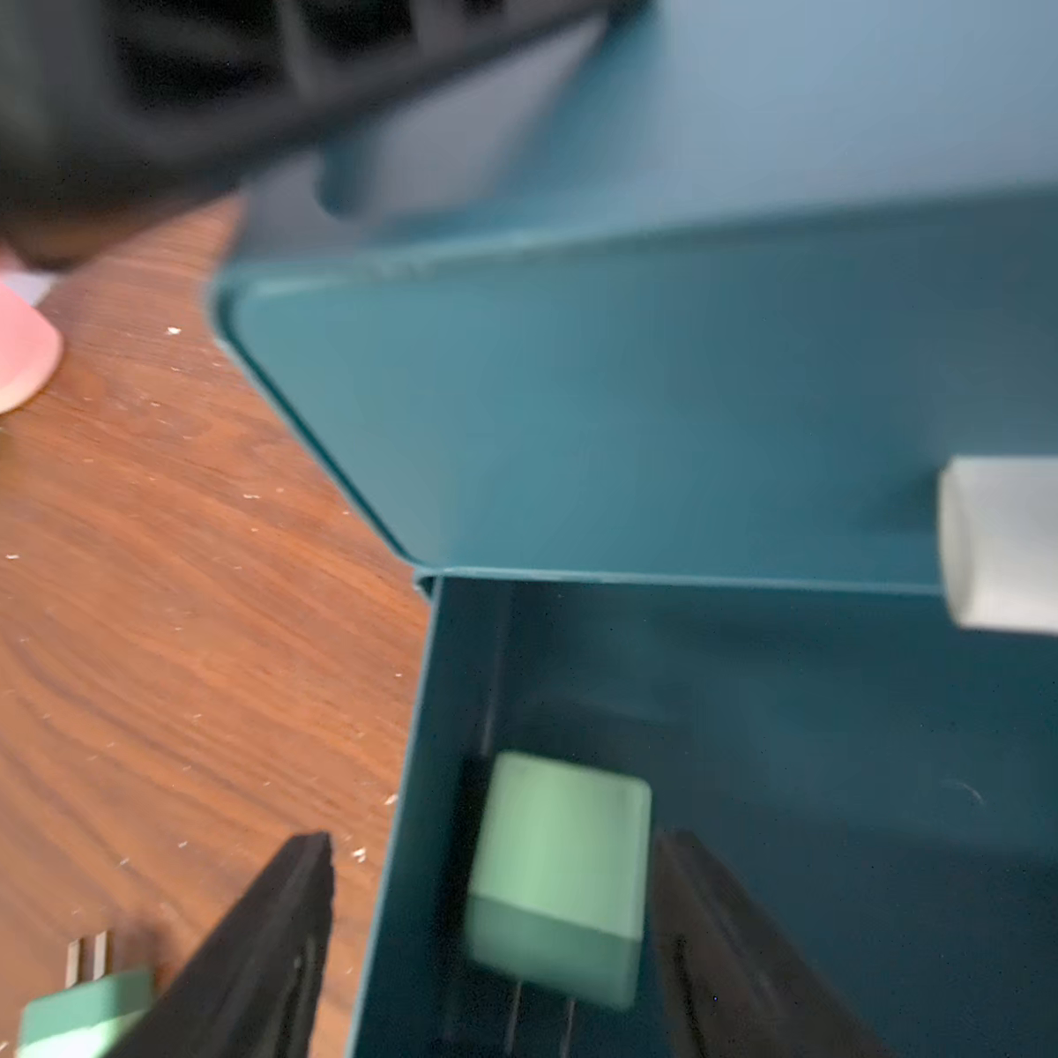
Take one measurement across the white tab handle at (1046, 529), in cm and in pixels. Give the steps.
Physical span ≈ 2.0 cm
Endpoints: (1046, 457), (1047, 635)
Span in pixels = √((1047 − 1046)² + (635 − 457)²) = 178 px
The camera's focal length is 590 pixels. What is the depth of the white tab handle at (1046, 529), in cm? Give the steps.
Distance from the camera = focal length × physical span ÷ span in pixels = 590 × 2.0 ÷ 178 = 6.6 cm
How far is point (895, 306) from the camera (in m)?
0.059
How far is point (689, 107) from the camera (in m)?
0.061
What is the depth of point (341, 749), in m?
0.272
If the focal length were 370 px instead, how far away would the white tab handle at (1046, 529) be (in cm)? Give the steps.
Distance from the camera = focal length × physical span ÷ span in pixels = 370 × 2.0 ÷ 178 = 4.2 cm
